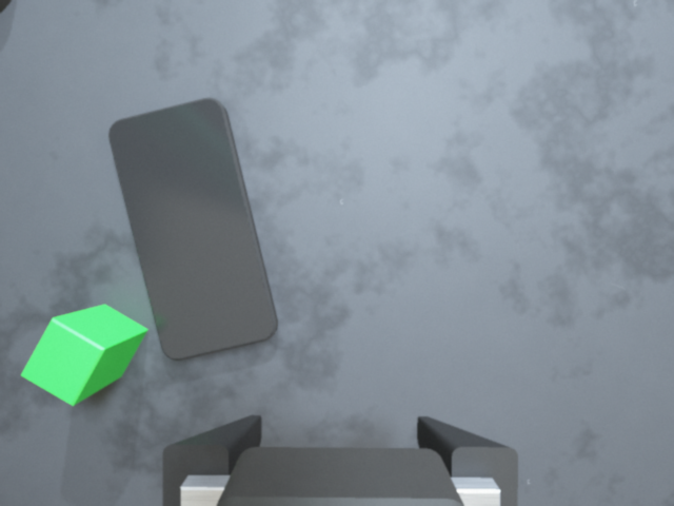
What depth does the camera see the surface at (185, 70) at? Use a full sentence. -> The camera sees the surface at (185, 70) at a depth of 8.2in.
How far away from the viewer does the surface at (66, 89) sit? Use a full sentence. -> The surface at (66, 89) has a depth from the camera of 8.2in.
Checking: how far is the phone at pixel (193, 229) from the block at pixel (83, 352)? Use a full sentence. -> The phone at pixel (193, 229) and the block at pixel (83, 352) are 3.5in apart.
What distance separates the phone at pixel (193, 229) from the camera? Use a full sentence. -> Looking through the camera, the phone at pixel (193, 229) is about 8.0in away.
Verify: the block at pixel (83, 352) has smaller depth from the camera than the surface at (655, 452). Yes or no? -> Yes.
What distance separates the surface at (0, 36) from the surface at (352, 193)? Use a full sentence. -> The surface at (0, 36) and the surface at (352, 193) are 10.0in apart.
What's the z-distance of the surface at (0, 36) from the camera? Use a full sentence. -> Measured from the camera, the surface at (0, 36) is 8.2in away.
